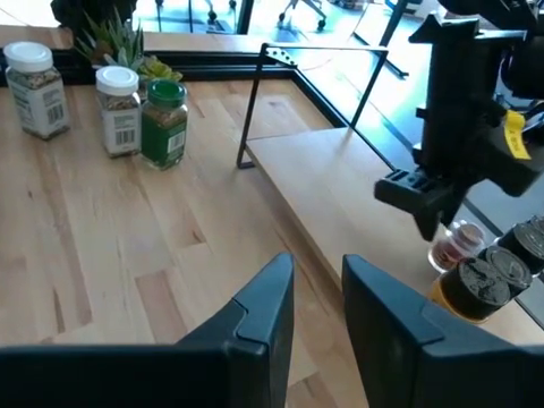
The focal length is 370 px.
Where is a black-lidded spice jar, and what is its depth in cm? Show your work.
Position in the image: (468, 289)
Opposite edges: (452, 269), (488, 316)
Span in the image = sqrt((488 - 452)^2 + (316 - 269)^2) = 59 px
True span: about 4.7 cm
Distance from the camera = focal length * true span / span in the image = 370 * 4.7 / 59 = 29.5 cm
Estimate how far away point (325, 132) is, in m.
0.573
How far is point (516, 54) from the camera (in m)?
0.289
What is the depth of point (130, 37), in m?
0.501
